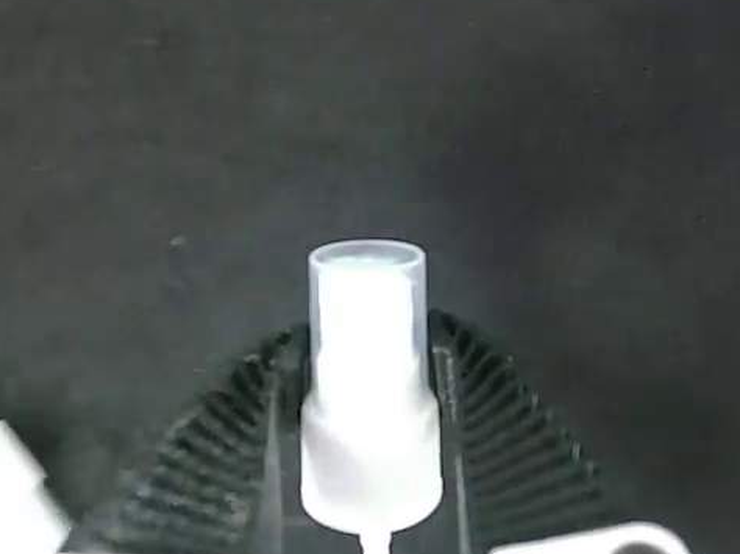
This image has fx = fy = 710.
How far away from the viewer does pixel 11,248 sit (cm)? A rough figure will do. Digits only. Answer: 17
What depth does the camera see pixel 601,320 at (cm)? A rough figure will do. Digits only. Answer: 18
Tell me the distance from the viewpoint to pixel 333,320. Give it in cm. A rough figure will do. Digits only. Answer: 12
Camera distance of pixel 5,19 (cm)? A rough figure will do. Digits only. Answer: 16
